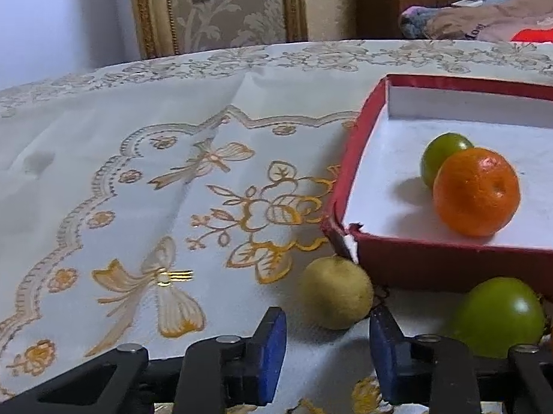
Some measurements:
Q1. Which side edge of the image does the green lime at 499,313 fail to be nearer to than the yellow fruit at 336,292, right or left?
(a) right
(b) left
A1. b

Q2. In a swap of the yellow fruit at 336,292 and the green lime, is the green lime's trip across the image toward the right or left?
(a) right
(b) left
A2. b

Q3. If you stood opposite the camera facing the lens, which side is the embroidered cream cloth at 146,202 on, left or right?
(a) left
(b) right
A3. b

